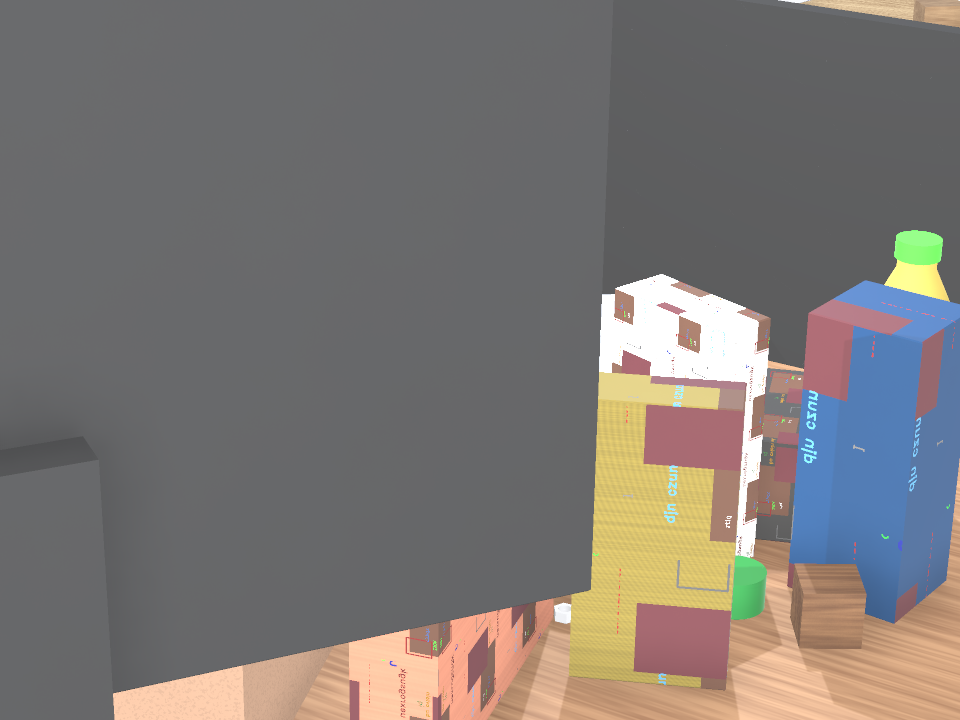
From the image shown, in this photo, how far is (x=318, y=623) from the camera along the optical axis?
101.6 centimetres

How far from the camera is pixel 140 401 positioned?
93.5 cm

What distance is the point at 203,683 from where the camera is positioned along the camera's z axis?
114.1 cm

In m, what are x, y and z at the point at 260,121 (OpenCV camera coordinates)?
(-0.092, -0.099, 0.911)

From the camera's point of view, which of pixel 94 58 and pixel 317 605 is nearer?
pixel 94 58

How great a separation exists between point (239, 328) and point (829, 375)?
494mm

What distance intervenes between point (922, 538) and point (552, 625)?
0.771ft

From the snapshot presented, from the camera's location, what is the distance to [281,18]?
2.947 feet

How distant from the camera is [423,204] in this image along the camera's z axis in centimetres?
95.8

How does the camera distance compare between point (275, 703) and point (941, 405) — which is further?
point (941, 405)

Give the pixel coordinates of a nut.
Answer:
(562, 613)

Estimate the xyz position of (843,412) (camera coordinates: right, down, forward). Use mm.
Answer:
(220, 32, 1324)

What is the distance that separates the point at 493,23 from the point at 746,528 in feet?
1.84

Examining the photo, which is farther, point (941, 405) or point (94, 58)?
point (941, 405)

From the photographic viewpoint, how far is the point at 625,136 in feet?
6.33

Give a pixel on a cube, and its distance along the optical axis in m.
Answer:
(828,606), 1.310 m

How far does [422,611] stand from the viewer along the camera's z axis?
1.04 meters

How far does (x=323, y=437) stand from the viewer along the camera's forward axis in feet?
3.21

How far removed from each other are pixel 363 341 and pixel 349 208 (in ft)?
0.21
